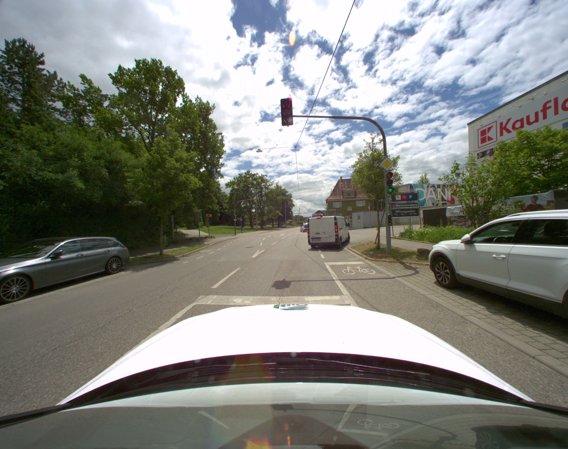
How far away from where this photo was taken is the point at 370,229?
28531mm

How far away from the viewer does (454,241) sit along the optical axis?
445 cm

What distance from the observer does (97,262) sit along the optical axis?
7.33 m

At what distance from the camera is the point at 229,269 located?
746cm

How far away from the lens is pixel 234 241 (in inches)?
903

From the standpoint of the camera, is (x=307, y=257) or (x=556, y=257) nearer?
(x=556, y=257)

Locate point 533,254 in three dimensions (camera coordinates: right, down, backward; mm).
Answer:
(3314, 413, -2862)

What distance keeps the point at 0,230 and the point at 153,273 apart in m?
6.22

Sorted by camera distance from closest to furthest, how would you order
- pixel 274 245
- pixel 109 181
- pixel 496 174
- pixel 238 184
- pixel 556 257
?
pixel 556 257, pixel 496 174, pixel 109 181, pixel 274 245, pixel 238 184

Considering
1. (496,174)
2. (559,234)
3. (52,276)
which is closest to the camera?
(559,234)

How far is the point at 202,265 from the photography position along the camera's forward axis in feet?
27.9

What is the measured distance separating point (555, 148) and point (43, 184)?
25702mm

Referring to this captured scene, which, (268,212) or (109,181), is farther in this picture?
(268,212)

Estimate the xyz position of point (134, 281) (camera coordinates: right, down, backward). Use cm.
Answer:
(-467, 174, -649)

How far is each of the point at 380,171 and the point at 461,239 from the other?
6949 millimetres

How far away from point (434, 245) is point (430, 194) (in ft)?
202

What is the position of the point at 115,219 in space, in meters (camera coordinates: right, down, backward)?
(-10.70, -0.22, -13.16)

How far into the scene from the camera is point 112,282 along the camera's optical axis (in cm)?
669

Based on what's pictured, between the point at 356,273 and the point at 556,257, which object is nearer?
the point at 556,257

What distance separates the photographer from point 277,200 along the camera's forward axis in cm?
6378

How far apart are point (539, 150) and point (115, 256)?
23096 mm

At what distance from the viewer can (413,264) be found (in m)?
7.00

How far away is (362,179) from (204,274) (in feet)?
29.6
